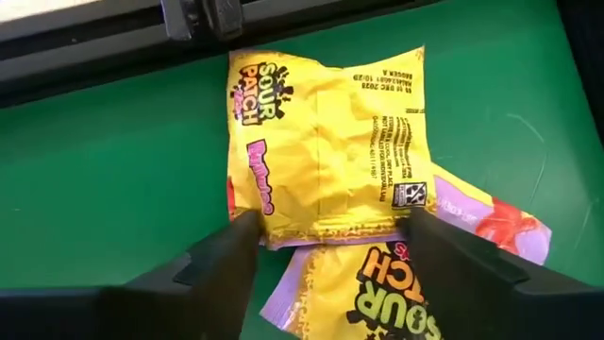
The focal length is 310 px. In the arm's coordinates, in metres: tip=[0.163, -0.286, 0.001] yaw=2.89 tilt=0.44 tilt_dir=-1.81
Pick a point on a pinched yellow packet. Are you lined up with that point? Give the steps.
Pinched yellow packet: at (330, 154)
Where the gripper would land: (337, 221)
Error right in the image ≈ -0.003 m
Error up in the image ≈ 0.023 m
Image right, in the arm's axes = (cos(yaw), sin(yaw)) = (cos(2.89), sin(2.89)) = (-0.969, 0.249)
Image up, in the arm's axes = (-sin(yaw), cos(yaw)) = (-0.249, -0.969)
Move = error right · image right + error up · image up = -0.003 · (-0.969, 0.249) + 0.023 · (-0.249, -0.969) = (-0.003, -0.023) m
New position = tip + move = (0.163, -0.286) + (-0.003, -0.023) = (0.160, -0.309) m
Length of the move = √((-0.003)² + (-0.023)²) = 0.023 m
Lined up (within 0.02 m)? 0.023 ≥ 0.02, so no
